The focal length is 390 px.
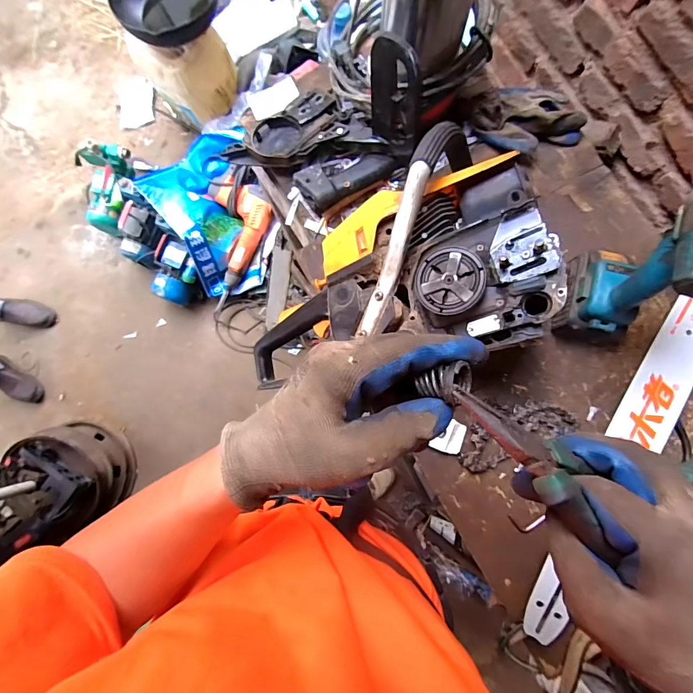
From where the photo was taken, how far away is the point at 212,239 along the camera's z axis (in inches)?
50.40

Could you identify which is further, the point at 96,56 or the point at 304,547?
the point at 96,56

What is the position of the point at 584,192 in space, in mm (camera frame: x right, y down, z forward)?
(361, -234, 611)

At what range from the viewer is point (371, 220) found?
0.444 metres

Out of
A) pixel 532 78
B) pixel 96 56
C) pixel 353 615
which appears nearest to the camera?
pixel 353 615

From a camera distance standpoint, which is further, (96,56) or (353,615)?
(96,56)

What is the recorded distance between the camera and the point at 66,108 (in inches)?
66.41

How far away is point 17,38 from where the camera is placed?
1.779 meters

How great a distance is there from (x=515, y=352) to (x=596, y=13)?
2.038ft

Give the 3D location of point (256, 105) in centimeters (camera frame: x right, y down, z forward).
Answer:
(-15.0, -39.7, 64.5)

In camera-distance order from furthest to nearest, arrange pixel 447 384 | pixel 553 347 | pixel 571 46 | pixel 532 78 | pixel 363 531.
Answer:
pixel 532 78, pixel 571 46, pixel 553 347, pixel 363 531, pixel 447 384

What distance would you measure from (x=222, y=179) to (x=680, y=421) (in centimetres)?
132.3

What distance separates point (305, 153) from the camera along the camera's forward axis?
59.5 cm

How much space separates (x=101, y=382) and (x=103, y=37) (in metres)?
1.743

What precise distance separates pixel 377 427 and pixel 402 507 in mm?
1226

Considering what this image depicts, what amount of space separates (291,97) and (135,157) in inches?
46.59

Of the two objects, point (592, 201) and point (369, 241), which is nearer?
point (369, 241)

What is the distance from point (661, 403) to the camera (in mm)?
540

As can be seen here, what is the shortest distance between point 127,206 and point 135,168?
28.5 centimetres

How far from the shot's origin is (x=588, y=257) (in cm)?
53.4

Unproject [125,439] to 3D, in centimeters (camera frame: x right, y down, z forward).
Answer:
(-83.1, 34.9, 140.5)

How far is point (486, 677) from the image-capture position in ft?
3.861

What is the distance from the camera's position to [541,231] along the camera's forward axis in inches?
15.46
